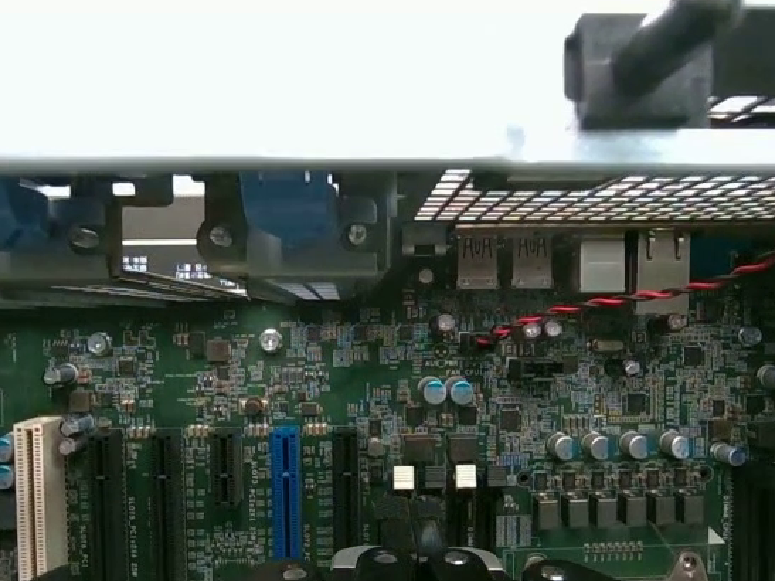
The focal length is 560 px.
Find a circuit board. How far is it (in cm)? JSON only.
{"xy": [187, 387], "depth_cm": 19.6}
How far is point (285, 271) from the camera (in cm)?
8.7
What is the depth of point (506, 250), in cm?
18.7
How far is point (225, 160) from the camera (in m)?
0.046
